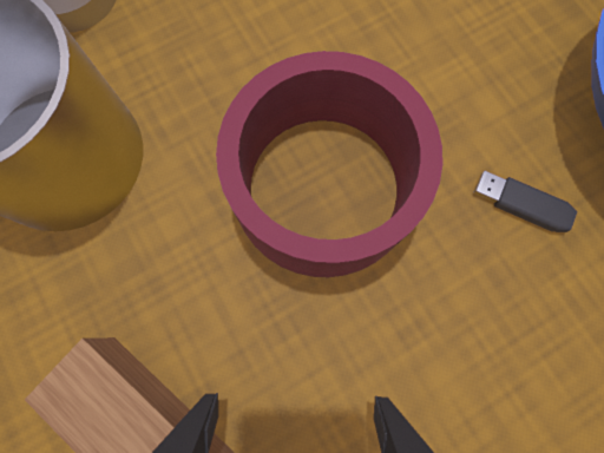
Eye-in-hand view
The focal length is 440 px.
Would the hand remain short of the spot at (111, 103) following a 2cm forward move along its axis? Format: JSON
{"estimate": true}
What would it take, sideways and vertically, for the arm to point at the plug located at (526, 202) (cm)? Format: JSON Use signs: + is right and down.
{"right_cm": 11.4, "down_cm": -7.3}
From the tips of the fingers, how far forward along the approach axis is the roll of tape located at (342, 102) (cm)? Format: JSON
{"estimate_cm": 6.9}
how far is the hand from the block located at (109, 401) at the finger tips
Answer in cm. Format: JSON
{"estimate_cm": 7.5}
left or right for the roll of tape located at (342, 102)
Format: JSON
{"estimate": "right"}
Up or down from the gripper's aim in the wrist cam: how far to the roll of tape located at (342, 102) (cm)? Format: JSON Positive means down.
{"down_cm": -12.2}
